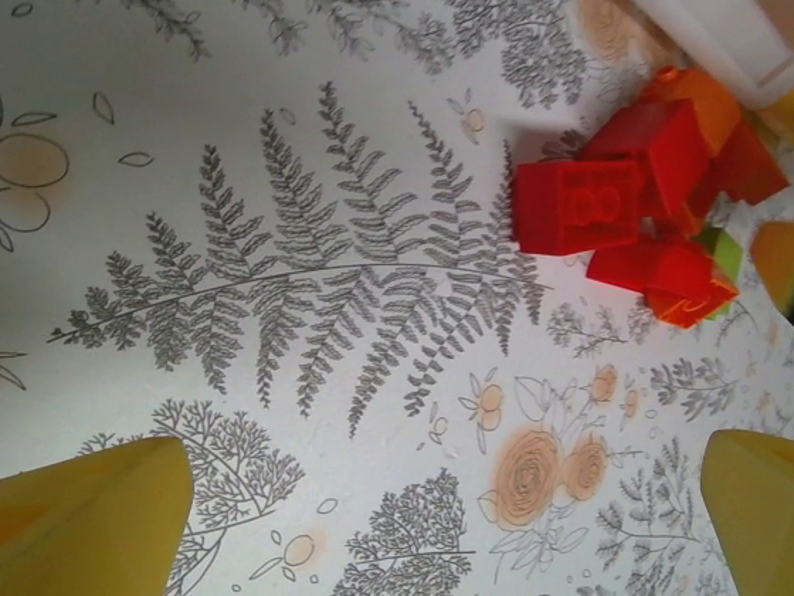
Q1. Whether the red lego near (574, 206) is to the gripper's right. True or false?
A1. True

Q2. How far must I push the gripper forward so the fingertips line up with the red lego near (574, 206)? (in centimeters)
A2. Roughly 11.3 centimeters

